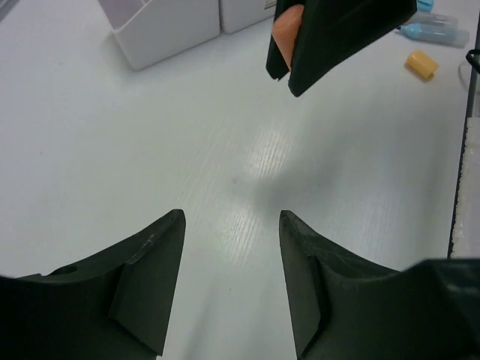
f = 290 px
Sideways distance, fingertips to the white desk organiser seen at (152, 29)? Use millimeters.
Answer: Roughly 108 mm to the left.
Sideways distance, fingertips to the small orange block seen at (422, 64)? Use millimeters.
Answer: Roughly 259 mm to the right.
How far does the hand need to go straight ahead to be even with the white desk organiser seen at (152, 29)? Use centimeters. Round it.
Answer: Still 30 cm.
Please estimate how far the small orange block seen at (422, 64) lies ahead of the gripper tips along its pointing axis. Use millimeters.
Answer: 305 mm.
